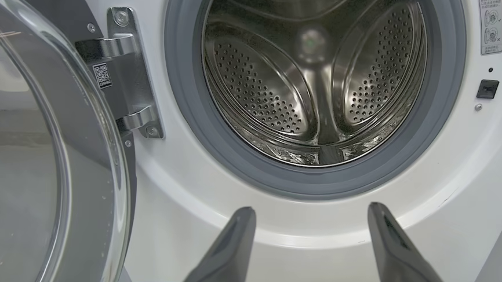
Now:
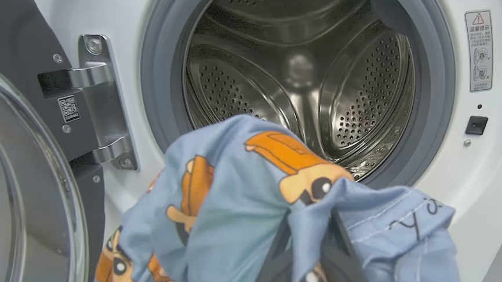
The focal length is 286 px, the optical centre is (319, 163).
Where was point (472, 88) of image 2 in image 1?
[483, 51]
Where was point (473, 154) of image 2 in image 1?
[483, 119]
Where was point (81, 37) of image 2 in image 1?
[109, 10]
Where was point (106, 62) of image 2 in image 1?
[133, 33]
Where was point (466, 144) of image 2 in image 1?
[477, 108]
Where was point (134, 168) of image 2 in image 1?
[160, 136]
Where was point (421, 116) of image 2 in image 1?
[432, 81]
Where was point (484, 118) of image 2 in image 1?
[495, 82]
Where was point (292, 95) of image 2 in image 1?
[305, 71]
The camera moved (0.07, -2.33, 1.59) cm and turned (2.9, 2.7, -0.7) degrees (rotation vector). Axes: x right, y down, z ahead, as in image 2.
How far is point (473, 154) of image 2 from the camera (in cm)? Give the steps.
Same point in image 1: (483, 119)
Lens distortion: small
With the camera's turn undone = (483, 119) rotated by (-2.9, -2.7, 0.7) degrees = (465, 136)
Shift in y = 136 - 154 = -18 px
Pixels from centre = 136 - 163 = -27 px
Depth = (focal length · move down - pixels from centre · move ahead) / shift = (286 · (-2.33) - (-27) · 1.59) / (-18) = (-666.38 - (-42.93)) / (-18) = -623.45 / (-18) = 34.6 cm
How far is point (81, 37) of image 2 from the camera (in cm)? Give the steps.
Same point in image 1: (109, 10)
Lens distortion: too large to triangulate
Depth by eye ≈ 24.0 cm
